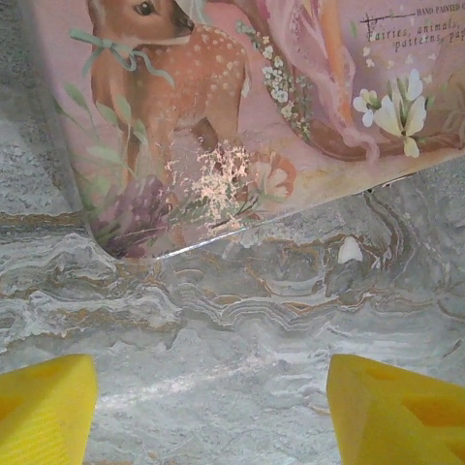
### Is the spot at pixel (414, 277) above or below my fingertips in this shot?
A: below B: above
B

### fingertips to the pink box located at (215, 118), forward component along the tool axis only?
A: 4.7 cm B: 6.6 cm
A

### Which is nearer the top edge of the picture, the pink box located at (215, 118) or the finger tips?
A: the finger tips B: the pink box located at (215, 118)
B

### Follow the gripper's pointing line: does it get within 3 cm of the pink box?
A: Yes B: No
B

